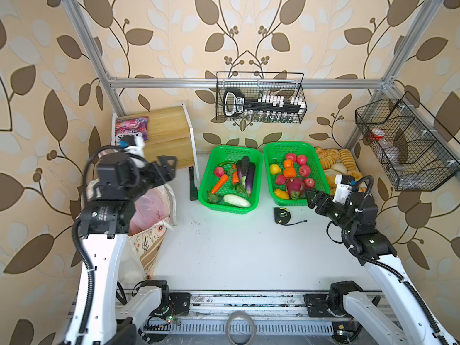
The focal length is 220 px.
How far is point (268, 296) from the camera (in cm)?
78.2
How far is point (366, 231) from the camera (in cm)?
56.4
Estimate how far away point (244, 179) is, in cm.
104.9
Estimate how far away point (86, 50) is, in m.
0.82
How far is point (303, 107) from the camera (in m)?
0.84
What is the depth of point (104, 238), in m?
0.39
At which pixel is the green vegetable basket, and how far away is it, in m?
(214, 155), 1.129 m
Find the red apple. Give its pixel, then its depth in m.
(305, 171), 1.071 m
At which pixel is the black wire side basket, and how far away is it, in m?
(391, 127), 0.870 m
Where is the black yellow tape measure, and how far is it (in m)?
(281, 215), 0.948 m
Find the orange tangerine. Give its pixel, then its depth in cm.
(289, 172), 105.7 cm
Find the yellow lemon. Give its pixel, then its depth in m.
(274, 169), 1.090 m
